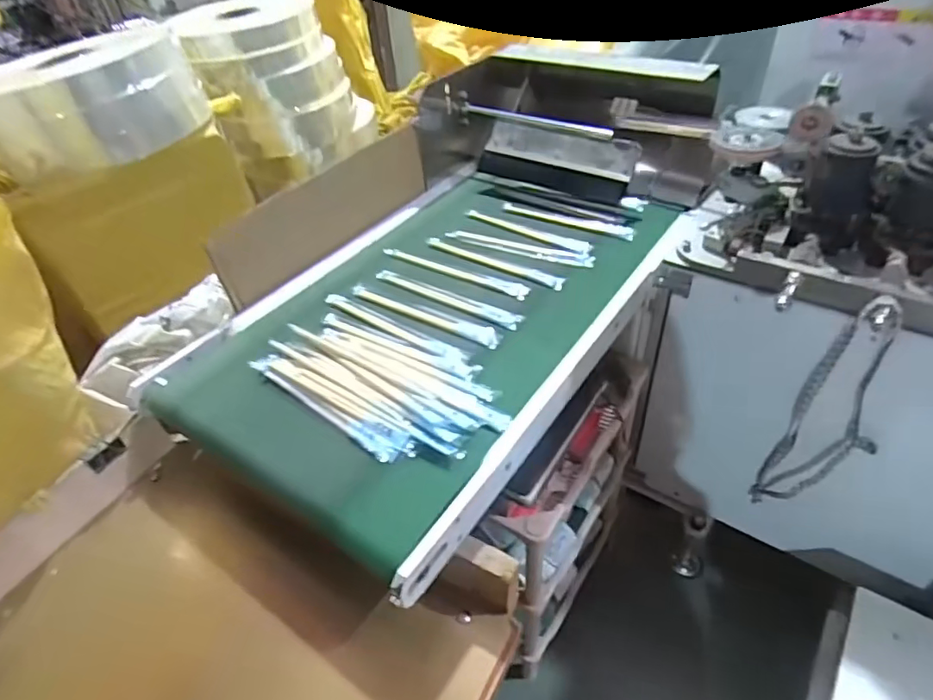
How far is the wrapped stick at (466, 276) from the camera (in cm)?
77.2
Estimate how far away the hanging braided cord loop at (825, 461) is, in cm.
74.2
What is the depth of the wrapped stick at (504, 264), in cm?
77.8
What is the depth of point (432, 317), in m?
0.706
